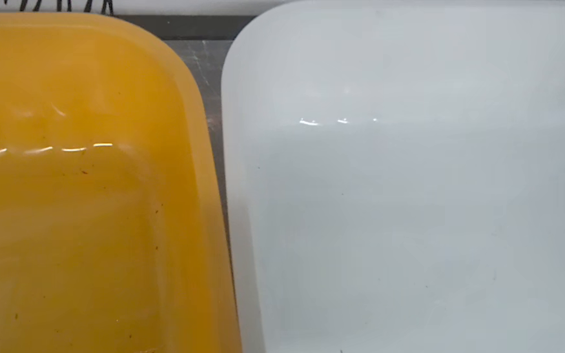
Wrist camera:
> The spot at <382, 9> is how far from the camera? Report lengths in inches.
8.5
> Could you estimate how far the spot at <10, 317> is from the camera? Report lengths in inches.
7.2
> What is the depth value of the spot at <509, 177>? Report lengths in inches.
10.6
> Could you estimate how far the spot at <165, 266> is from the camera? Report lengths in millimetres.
203
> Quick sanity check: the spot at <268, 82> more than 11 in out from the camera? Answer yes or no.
No
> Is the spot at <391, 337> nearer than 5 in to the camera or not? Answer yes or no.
No
